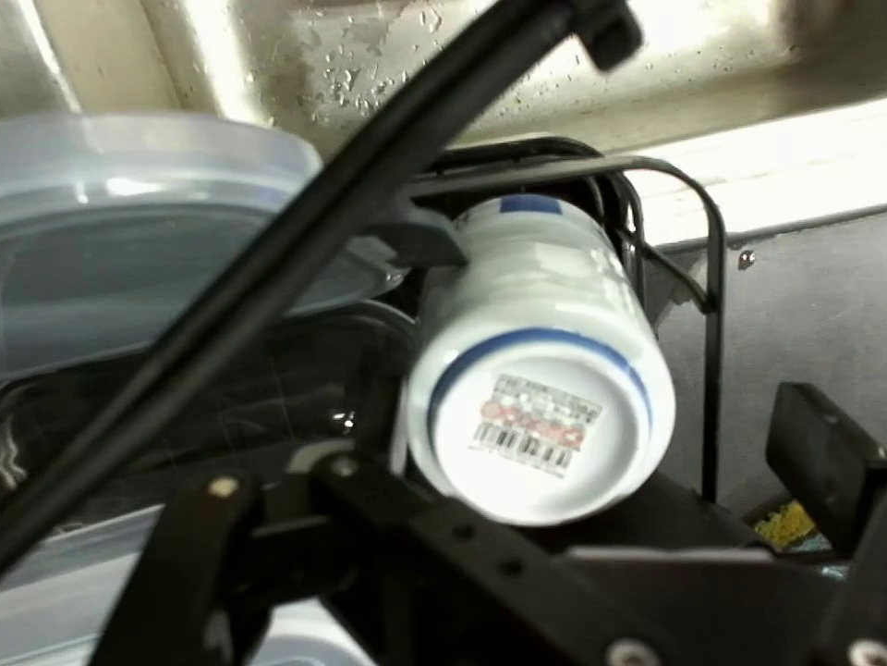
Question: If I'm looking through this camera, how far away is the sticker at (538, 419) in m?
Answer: 0.171 metres

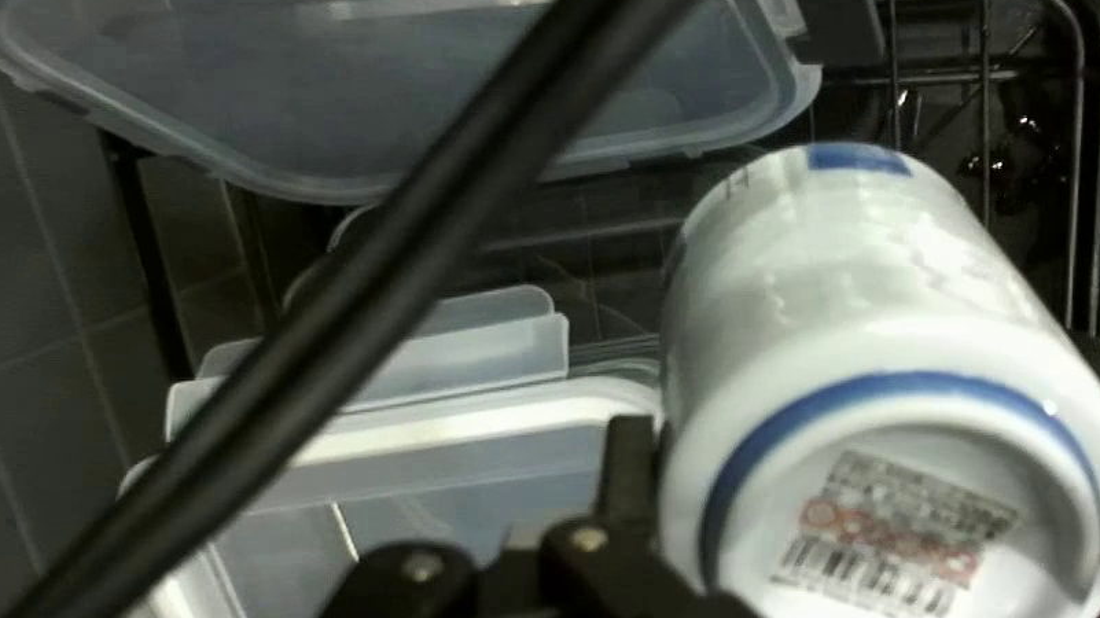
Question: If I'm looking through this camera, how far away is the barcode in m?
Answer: 0.144 metres

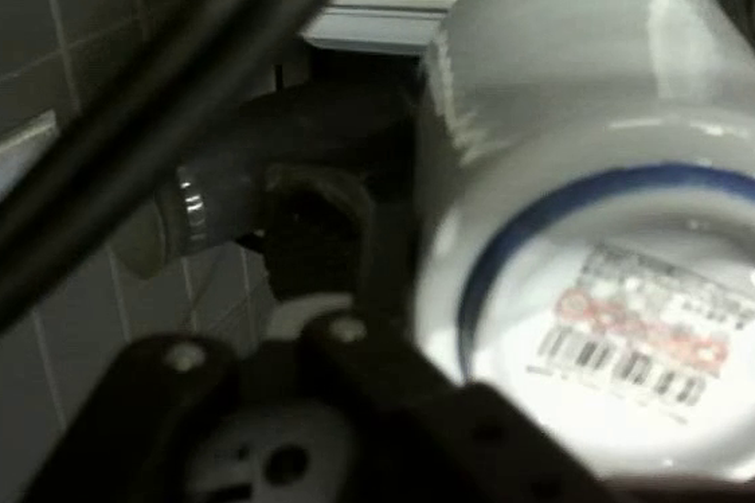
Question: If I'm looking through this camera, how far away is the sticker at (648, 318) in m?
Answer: 0.142 metres

